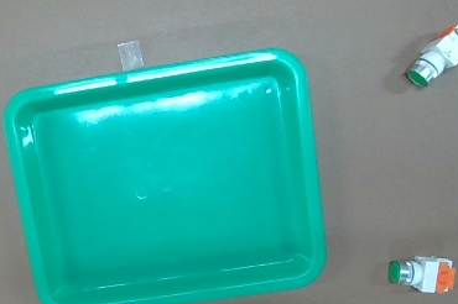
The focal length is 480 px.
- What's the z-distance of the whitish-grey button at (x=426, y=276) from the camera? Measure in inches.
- 21.8 in.
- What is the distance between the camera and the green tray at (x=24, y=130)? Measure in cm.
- 55.1 cm.
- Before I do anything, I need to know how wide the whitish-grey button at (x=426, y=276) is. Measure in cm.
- 4.1 cm.
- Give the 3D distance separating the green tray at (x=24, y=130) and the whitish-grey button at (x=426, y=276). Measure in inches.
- 19.5 in.
